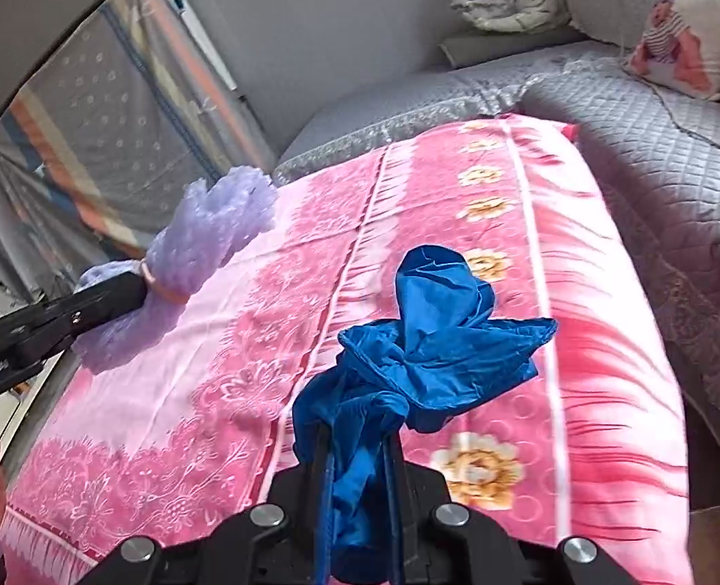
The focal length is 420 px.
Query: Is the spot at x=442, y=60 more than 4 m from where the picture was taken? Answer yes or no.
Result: no
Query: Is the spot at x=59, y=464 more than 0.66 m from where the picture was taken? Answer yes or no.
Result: no
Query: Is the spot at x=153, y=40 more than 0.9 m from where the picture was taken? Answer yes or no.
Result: yes
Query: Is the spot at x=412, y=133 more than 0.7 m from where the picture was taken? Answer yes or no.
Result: yes
